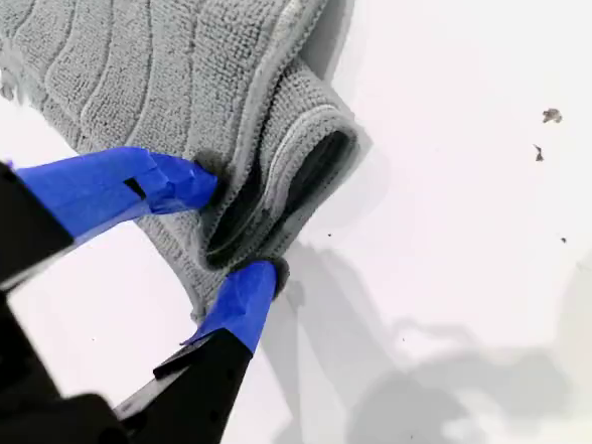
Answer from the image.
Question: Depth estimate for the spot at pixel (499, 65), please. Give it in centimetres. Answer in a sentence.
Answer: Along the camera's viewing axis, the spot at pixel (499, 65) is 9.5 cm out.

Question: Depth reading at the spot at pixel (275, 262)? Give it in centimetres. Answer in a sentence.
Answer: Looking through the camera, the spot at pixel (275, 262) is about 13.8 cm away.

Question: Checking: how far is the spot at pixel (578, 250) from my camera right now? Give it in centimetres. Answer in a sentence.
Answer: From the look of it, the spot at pixel (578, 250) is 9.2 cm from the camera.

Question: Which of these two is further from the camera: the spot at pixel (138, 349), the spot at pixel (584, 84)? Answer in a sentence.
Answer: Of the spot at pixel (138, 349) and the spot at pixel (584, 84), the one with the larger depth is the spot at pixel (138, 349).

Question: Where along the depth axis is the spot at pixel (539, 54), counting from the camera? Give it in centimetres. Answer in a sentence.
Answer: The spot at pixel (539, 54) sits 9.1 cm from the camera.

